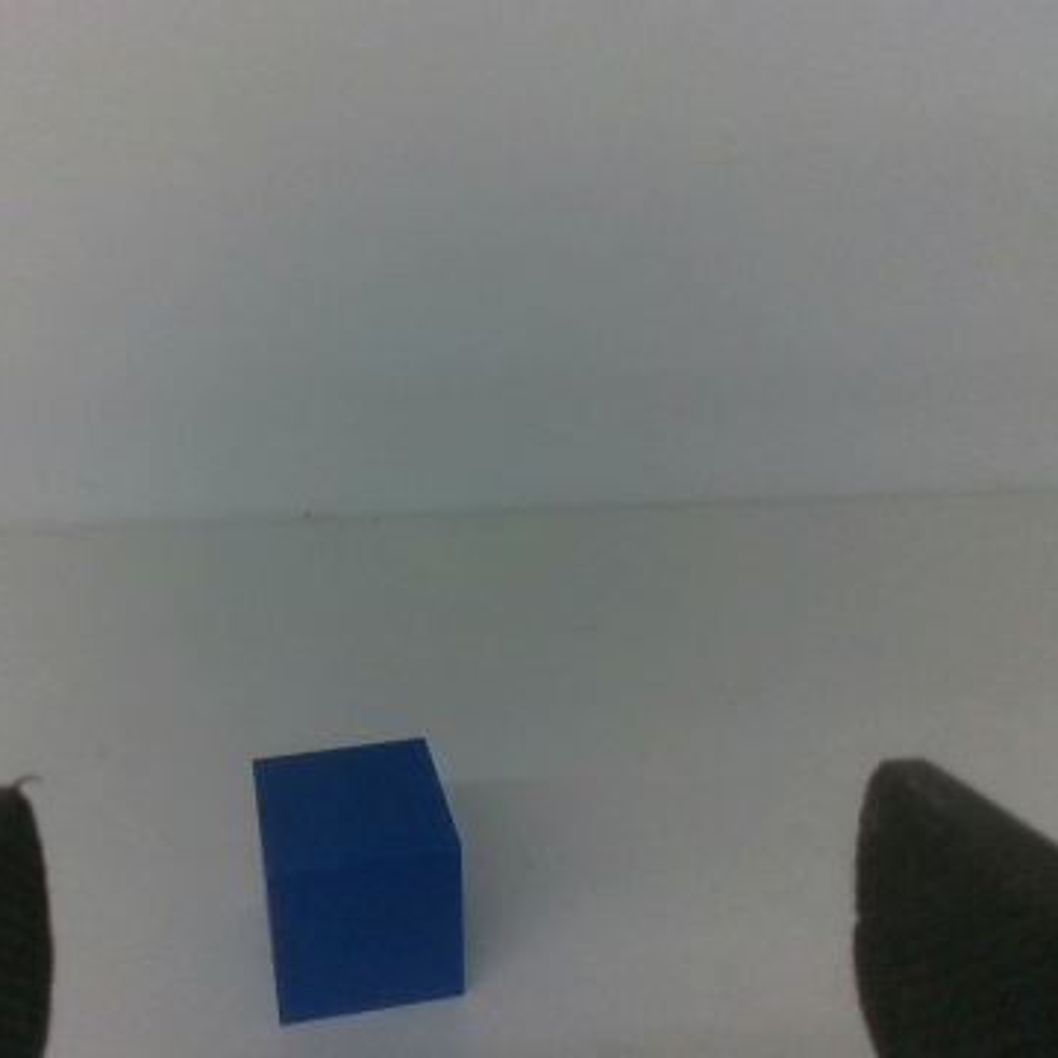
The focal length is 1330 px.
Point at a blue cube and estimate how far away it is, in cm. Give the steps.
Pixel: (357, 880)
Opposite edges: (264, 890), (460, 870)
Size in pixels = √((460 − 264)² + (890 − 870)²) = 197 px
Actual size ≈ 4.9 cm
Distance = focal length × actual size / size in pixels = 1330 × 4.9 / 197 = 33.1 cm
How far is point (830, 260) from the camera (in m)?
0.588
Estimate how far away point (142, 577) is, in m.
0.587
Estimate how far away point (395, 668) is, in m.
0.512
